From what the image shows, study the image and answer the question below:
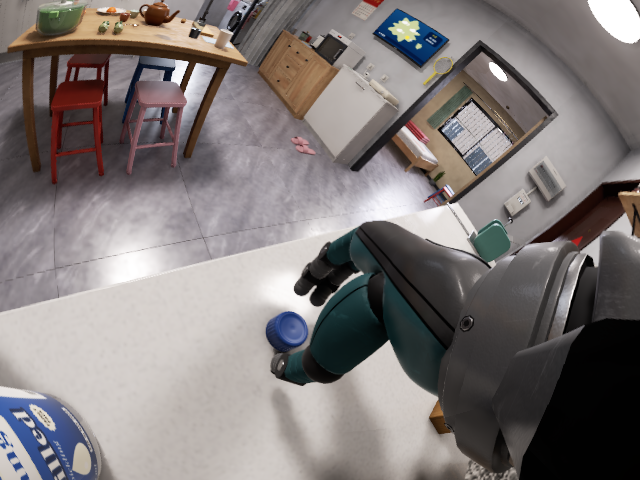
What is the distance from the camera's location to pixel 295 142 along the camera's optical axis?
233.8 cm

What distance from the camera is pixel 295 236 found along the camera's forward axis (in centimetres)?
162.5

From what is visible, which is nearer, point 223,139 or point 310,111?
point 223,139

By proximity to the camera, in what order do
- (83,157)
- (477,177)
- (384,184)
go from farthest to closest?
(384,184) > (477,177) > (83,157)

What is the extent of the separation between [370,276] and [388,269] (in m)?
0.011

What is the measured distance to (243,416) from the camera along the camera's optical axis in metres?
0.136

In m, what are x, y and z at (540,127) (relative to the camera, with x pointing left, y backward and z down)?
(-1.957, -1.380, -0.998)

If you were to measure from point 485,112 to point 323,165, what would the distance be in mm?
4679

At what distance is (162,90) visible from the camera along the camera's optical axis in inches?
36.91

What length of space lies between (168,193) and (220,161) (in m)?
0.512

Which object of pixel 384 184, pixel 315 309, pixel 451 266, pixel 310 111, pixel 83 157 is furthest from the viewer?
pixel 384 184

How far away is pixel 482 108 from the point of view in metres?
4.214

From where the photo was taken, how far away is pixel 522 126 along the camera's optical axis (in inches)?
140.39

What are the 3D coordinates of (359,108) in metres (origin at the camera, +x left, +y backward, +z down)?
(-0.406, -2.248, -1.350)

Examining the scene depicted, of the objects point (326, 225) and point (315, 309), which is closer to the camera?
point (315, 309)

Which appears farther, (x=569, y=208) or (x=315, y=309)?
(x=569, y=208)

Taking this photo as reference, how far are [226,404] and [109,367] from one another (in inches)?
3.31

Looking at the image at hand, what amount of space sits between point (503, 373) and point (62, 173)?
1660mm

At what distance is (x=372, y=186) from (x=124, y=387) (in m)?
3.012

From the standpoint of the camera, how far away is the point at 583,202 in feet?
3.791

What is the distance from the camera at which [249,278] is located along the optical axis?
0.206 metres

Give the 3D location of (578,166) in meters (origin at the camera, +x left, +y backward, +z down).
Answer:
(-2.263, -1.208, -0.643)

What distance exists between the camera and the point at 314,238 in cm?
28.7
